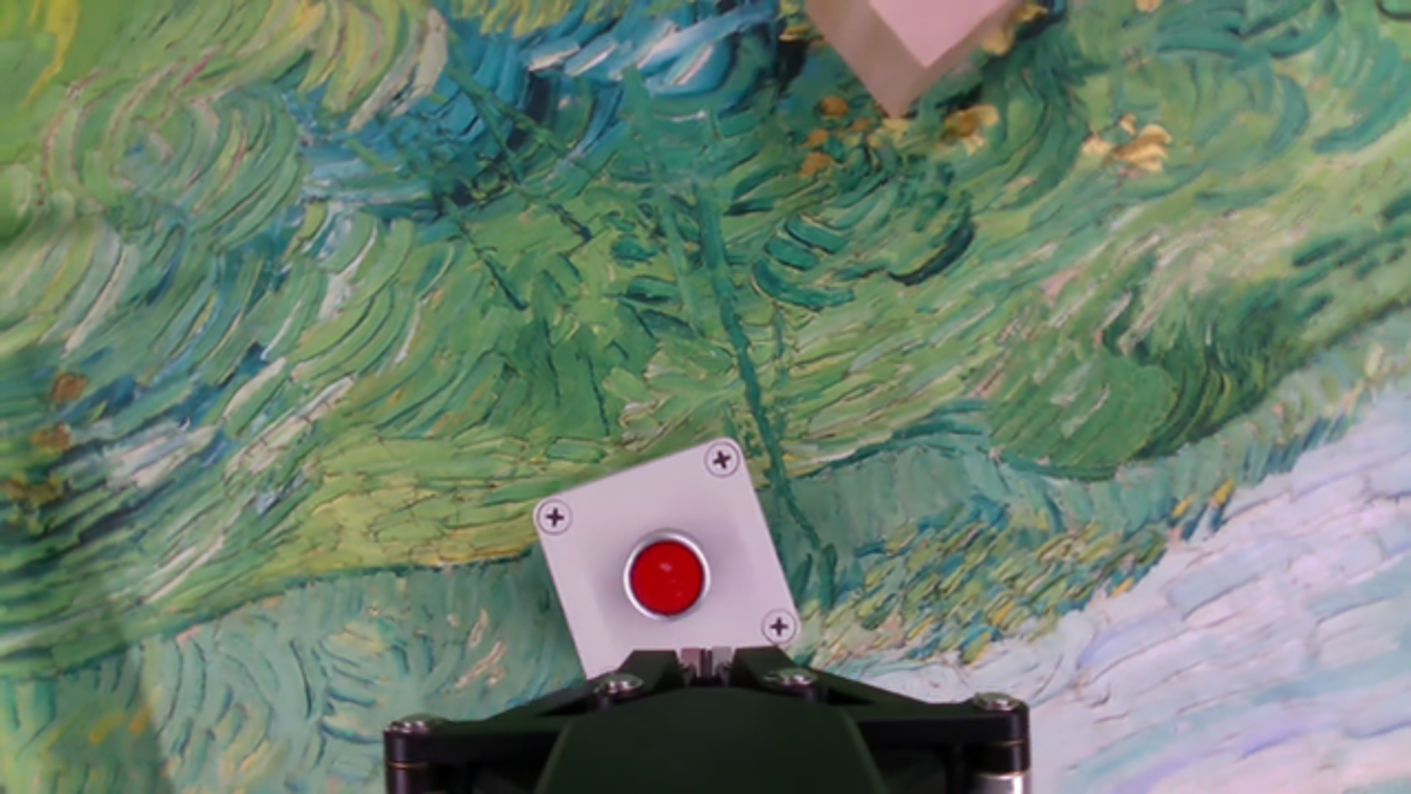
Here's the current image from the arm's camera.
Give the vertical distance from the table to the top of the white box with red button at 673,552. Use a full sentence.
Measured up from the table, the highest point of the white box with red button at 673,552 is at 91 millimetres.
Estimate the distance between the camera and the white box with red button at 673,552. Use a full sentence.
In this image, the depth of the white box with red button at 673,552 is roughly 327 millimetres.
